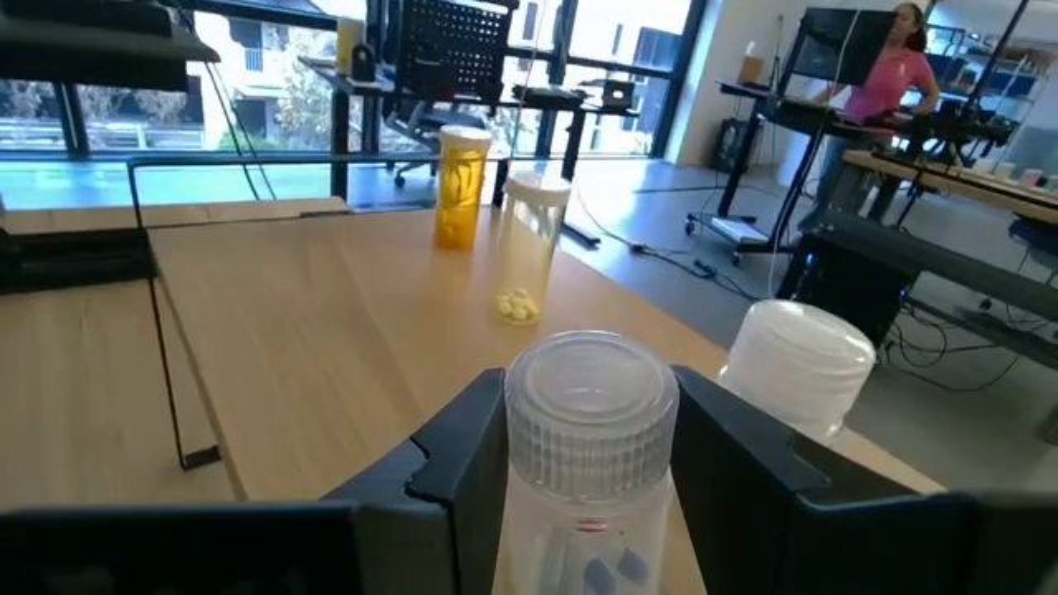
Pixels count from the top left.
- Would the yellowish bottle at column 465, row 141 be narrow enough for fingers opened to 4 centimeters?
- Yep.
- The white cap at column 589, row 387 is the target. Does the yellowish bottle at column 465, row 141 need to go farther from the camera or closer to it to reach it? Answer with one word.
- Closer.
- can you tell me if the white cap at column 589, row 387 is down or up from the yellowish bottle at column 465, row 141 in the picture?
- Down.
